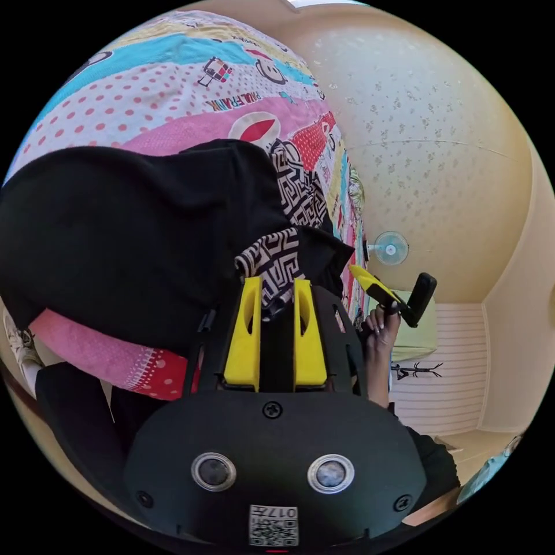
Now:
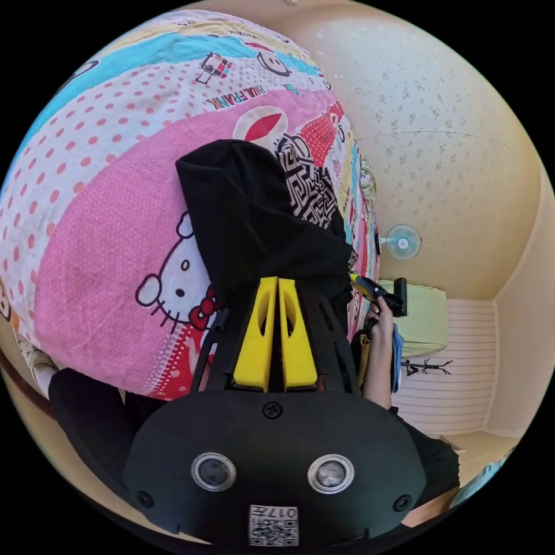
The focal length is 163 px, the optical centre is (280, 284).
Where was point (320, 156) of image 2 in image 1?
[310, 162]
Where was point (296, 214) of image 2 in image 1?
[286, 213]
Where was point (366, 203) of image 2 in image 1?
[354, 210]
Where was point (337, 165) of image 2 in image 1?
[326, 171]
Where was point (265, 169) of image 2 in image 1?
[259, 169]
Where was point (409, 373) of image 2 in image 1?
[399, 376]
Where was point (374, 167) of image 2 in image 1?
[363, 176]
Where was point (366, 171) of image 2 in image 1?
[355, 180]
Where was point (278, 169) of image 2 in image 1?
[271, 169]
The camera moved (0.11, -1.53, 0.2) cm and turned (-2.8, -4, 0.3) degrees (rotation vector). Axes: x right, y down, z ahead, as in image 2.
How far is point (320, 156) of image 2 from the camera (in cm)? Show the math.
Same point in image 1: (310, 162)
Lens distortion: too large to triangulate
Estimated depth ≈ 33.1 cm
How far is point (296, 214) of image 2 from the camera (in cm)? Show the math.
Same point in image 1: (286, 213)
Lens distortion: small
Without the rotation = (286, 213) rotated by (2.8, 4, -0.3) degrees = (297, 203)
Shift in y = 203 - 214 = -11 px
Pixels from centre = 203 - 284 = -81 px
Depth = (focal length · move down - pixels from centre · move ahead) / shift = (163 · (-1.53) - (-81) · 0.2) / (-11) = (-249.39 - (-16.2)) / (-11) = -233.19 / (-11) = 21.2 cm
